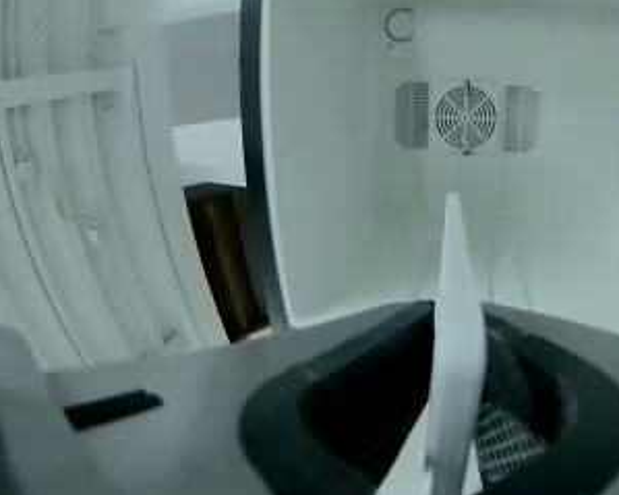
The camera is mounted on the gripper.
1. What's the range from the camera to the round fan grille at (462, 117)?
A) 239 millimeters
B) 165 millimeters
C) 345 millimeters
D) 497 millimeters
C)
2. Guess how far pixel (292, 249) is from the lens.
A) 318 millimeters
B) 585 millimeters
A)
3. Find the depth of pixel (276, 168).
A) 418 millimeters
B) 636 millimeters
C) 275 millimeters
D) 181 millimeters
C)
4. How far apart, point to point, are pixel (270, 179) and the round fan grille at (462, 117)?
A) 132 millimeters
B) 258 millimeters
B)
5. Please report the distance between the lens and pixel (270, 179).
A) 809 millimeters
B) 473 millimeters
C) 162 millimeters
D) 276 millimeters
D)
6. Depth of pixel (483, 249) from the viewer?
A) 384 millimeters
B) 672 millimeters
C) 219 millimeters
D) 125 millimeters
A)
